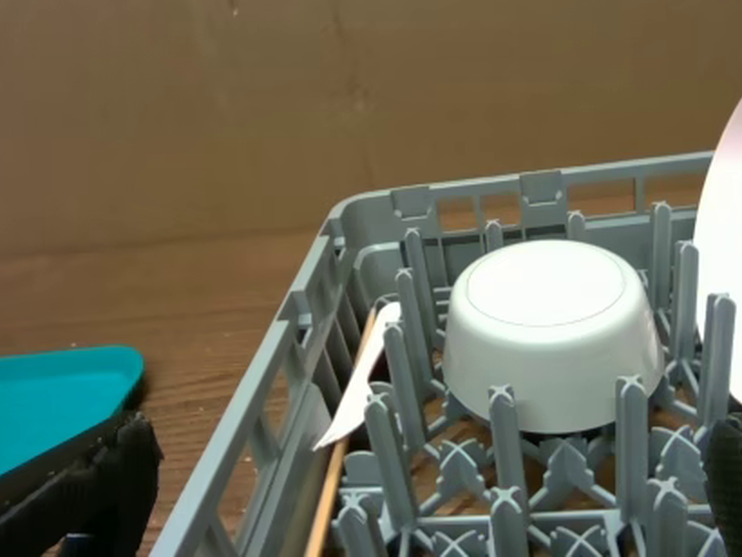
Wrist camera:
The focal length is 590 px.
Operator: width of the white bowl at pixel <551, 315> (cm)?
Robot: 10.1 centimetres
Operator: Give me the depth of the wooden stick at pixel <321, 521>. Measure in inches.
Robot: 10.8 inches
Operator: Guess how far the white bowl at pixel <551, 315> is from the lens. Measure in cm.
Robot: 27.4 centimetres
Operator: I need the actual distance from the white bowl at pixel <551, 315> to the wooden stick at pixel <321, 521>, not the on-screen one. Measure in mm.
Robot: 145 millimetres
